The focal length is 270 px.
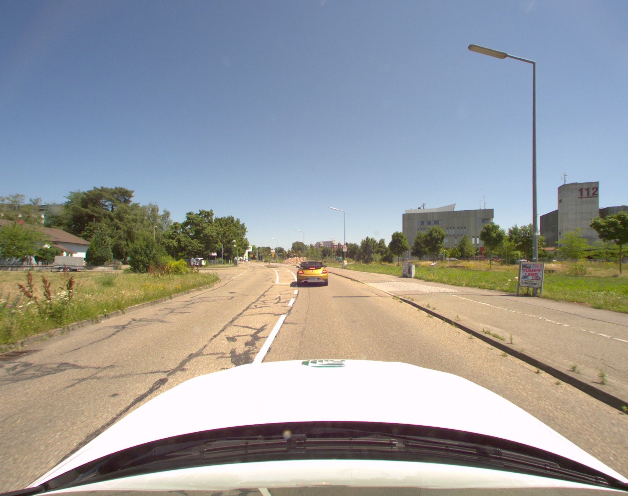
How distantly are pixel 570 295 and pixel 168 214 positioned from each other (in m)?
89.8

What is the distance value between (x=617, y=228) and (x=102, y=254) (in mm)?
56589

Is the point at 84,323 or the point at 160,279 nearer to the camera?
the point at 84,323

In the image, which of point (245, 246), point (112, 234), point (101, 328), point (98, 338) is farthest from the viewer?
point (245, 246)

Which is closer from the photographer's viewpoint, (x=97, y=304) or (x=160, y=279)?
(x=97, y=304)

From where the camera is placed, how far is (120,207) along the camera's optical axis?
215 ft

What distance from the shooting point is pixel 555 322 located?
5.52 metres

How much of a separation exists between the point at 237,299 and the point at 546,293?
1133 cm

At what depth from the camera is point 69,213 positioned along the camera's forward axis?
66329 millimetres

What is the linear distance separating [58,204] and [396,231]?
9068cm

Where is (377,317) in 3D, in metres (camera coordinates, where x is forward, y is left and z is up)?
(6.94, -1.67, -1.80)

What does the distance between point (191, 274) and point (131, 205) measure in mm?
70232

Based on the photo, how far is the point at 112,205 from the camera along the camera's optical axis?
69164 mm

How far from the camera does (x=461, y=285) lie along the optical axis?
44.2 ft

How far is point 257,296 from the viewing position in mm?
11473

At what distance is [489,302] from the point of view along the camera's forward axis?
814cm

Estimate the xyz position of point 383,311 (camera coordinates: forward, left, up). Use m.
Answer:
(7.73, -2.01, -1.83)

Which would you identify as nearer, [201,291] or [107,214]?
[201,291]

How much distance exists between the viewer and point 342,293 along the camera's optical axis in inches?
467

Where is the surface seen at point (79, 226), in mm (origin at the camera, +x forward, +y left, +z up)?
(72453, 61664, 5351)

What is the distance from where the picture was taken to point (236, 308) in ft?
28.8

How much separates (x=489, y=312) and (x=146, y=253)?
26.1 meters

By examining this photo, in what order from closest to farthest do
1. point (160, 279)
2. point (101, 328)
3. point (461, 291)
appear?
point (101, 328) < point (461, 291) < point (160, 279)
